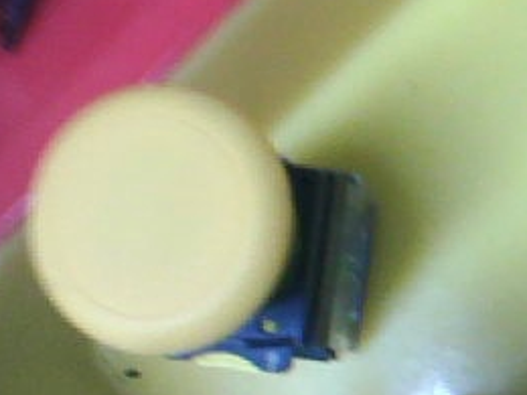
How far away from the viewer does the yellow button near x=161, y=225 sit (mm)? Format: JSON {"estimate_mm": 139}
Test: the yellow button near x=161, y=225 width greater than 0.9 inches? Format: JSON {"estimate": true}
